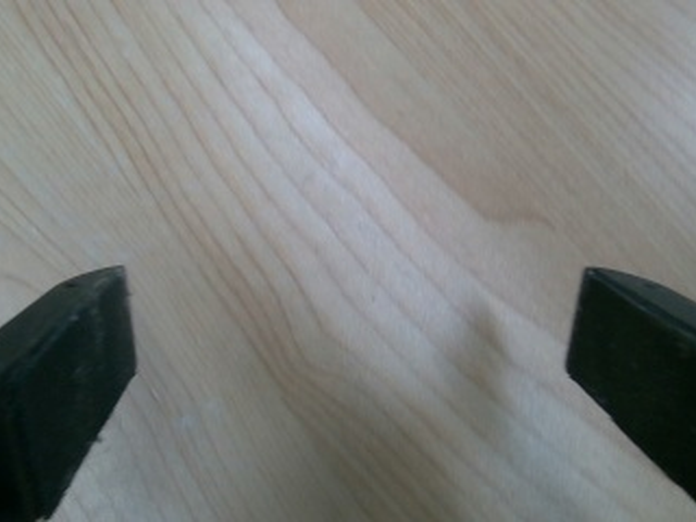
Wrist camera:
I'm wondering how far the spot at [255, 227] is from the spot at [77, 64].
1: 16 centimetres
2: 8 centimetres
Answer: 2
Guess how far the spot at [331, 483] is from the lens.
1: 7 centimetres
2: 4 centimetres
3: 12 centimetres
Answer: 3
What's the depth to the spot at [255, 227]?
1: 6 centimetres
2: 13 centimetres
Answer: 2
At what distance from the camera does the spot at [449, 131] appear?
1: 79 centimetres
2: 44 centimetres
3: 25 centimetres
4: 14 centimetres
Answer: 4
